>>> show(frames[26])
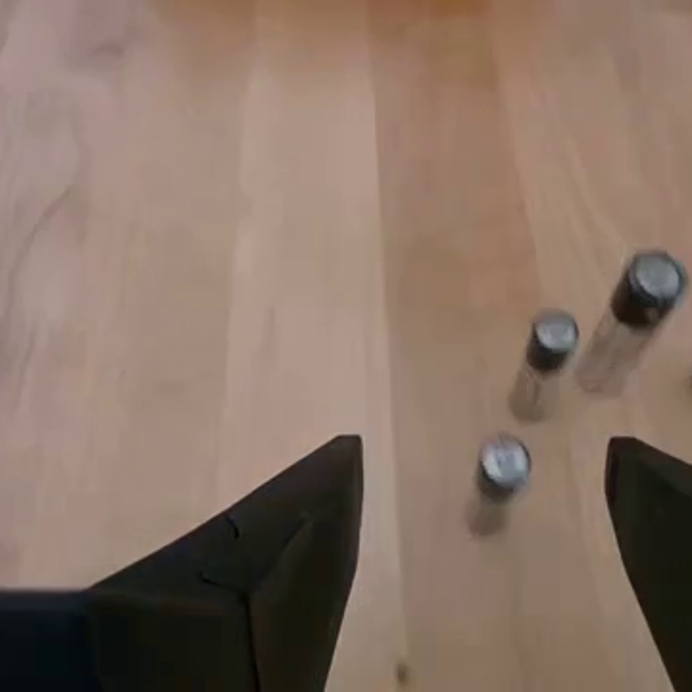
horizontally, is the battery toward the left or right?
right
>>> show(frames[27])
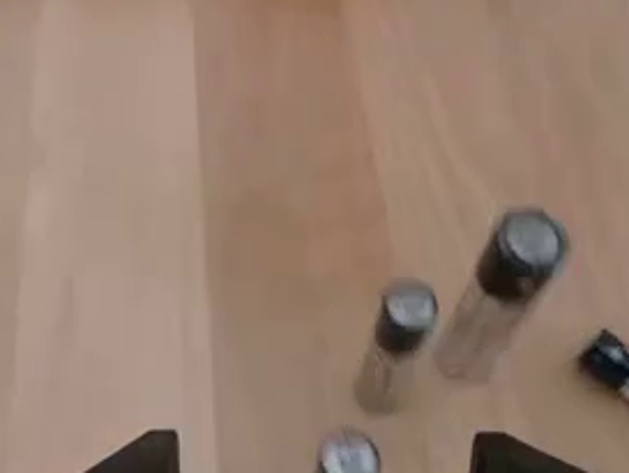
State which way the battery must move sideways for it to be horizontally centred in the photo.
left
